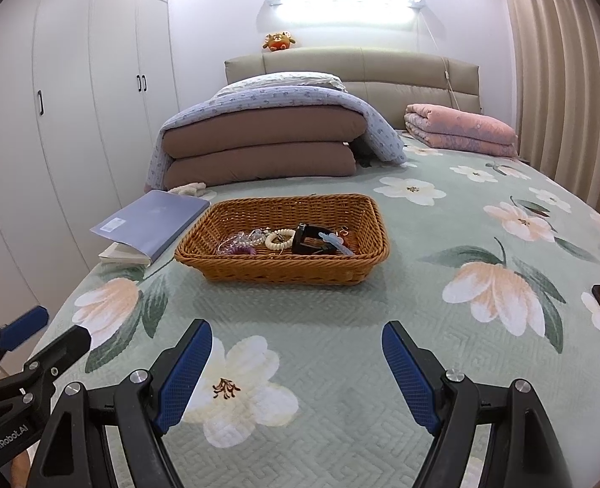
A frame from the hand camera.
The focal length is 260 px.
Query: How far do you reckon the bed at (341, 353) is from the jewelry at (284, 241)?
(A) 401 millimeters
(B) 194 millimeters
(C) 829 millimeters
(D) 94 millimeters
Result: (B) 194 millimeters
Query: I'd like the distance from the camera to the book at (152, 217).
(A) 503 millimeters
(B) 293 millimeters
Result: (A) 503 millimeters
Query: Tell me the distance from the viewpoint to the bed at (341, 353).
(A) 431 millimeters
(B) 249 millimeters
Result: (B) 249 millimeters
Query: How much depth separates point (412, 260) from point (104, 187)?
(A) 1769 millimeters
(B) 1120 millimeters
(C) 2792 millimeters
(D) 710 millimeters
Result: (D) 710 millimeters
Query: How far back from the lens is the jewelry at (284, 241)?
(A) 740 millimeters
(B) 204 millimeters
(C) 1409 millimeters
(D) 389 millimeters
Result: (D) 389 millimeters
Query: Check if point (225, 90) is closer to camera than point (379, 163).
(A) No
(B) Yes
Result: (A) No
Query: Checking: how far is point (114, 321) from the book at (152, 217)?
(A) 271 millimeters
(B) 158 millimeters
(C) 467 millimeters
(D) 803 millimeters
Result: (A) 271 millimeters
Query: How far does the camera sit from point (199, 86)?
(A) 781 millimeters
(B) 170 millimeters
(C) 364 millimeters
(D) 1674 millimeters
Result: (D) 1674 millimeters
